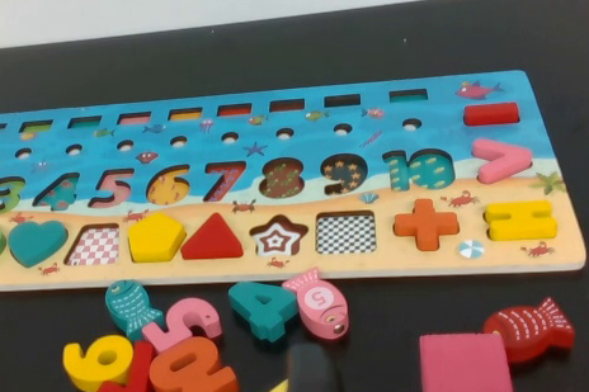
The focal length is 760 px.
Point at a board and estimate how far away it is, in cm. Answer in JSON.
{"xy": [564, 242], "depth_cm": 36.0}
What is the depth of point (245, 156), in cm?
43.7
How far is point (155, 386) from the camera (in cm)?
33.0
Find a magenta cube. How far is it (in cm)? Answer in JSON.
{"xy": [466, 391], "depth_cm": 28.1}
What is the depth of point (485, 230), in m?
0.371
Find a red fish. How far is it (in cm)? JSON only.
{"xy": [528, 330], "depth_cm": 31.8}
